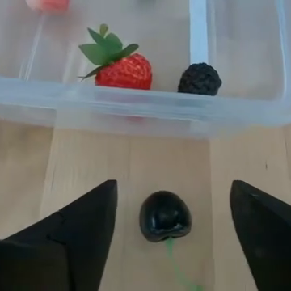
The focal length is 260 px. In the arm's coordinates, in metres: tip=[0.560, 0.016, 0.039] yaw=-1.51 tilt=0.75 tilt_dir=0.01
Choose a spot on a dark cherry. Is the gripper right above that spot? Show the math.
Dark cherry: pixel (165, 216)
Going straight down, the gripper lands at: (167, 203)
Error right in the image ≈ -0.001 m
Error up in the image ≈ -0.006 m
Image right, in the arm's axes = (cos(yaw), sin(yaw)) = (cos(-1.51), sin(-1.51)) = (0.061, -0.998)
Image up, in the arm's axes = (-sin(yaw), cos(yaw)) = (0.998, 0.061)
Move = error right × image right + error up × image up = -0.001 × (0.061, -0.998) + (-0.006) × (0.998, 0.061) = (-0.006, 0.001) m
Goal = tip + move = (0.560, 0.016) + (-0.006, 0.001) = (0.554, 0.017) m
Distance to move = √((-0.006)² + 0.001²) = 0.006 m
Lined up (within 0.02 m)? 0.006 < 0.02, so yes
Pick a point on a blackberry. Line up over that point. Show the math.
Blackberry: pixel (200, 78)
Going straight down, the gripper lands at: (167, 203)
Error right in the image ≈ 0.019 m
Error up in the image ≈ 0.065 m
Image right, in the arm's axes = (cos(yaw), sin(yaw)) = (cos(-1.51), sin(-1.51)) = (0.061, -0.998)
Image up, in the arm's axes = (-sin(yaw), cos(yaw)) = (0.998, 0.061)
Move = error right × image right + error up × image up = 0.019 × (0.061, -0.998) + 0.065 × (0.998, 0.061) = (0.066, -0.015) m
Goal = tip + move = (0.560, 0.016) + (0.066, -0.015) = (0.626, 0.001) m
Distance to move = √(0.066² + (-0.015)²) = 0.068 m
Lined up before moving (within 0.02 m)? 0.068 ≥ 0.02, so no
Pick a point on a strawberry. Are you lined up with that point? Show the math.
Strawberry: pixel (122, 66)
Going straight down, the gripper lands at: (167, 203)
Error right in the image ≈ -0.023 m
Error up in the image ≈ 0.068 m
Image right, in the arm's axes = (cos(yaw), sin(yaw)) = (cos(-1.51), sin(-1.51)) = (0.061, -0.998)
Image up, in the arm's axes = (-sin(yaw), cos(yaw)) = (0.998, 0.061)
Move = error right × image right + error up × image up = -0.023 × (0.061, -0.998) + 0.068 × (0.998, 0.061) = (0.066, 0.027) m
Goal = tip + move = (0.560, 0.016) + (0.066, 0.027) = (0.626, 0.043) m
Distance to move = √(0.066² + 0.027²) = 0.071 m
Lined up (within 0.02 m)? 0.071 ≥ 0.02, so no
